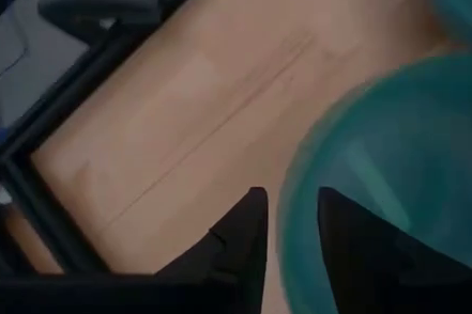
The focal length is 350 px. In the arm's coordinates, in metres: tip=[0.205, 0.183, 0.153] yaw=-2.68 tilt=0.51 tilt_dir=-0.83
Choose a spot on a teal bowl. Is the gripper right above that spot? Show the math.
Teal bowl: at (451, 144)
Going straight down, the gripper lands at: (311, 195)
Error right in the picture ≈ 0.089 m
Error up in the picture ≈ 0.031 m
Picture right, in the arm's axes = (cos(yaw), sin(yaw)) = (cos(-2.68), sin(-2.68)) = (-0.895, -0.445)
Picture up, in the arm's axes = (-sin(yaw), cos(yaw)) = (0.445, -0.895)
Move = error right × picture right + error up × picture up = 0.089 × (-0.895, -0.445) + 0.031 × (0.445, -0.895) = (-0.066, -0.067) m
Target = tip + move = (0.205, 0.183) + (-0.066, -0.067) = (0.139, 0.116) m
Length of the move = √((-0.066)² + (-0.067)²) = 0.094 m
Lined up (within 0.02 m)? 0.094 ≥ 0.02, so no
